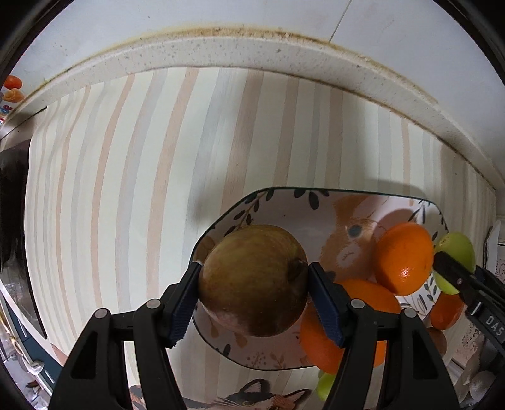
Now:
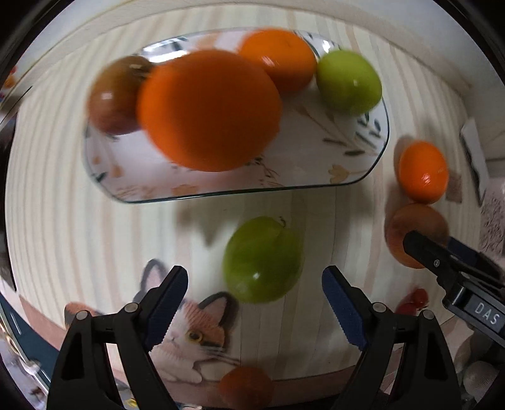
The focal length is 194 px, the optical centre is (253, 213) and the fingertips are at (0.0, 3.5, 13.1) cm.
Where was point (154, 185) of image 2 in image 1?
[282, 353]
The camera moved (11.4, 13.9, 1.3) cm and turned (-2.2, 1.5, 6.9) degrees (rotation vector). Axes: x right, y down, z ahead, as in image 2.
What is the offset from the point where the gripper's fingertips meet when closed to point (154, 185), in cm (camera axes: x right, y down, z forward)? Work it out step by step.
Match in image 1: (282, 353)
Lens distortion: too large to triangulate
Depth ≈ 13.4 cm
Right of the camera ≈ -7.6 cm
Down from the camera ≈ -2.2 cm
Offset = (right, down, depth) − fingertips = (-7.6, -2.2, 13.4) − (0.0, 3.5, 13.1) = (-7.6, -5.7, 0.3) cm
Is that point where the fingertips would close? no
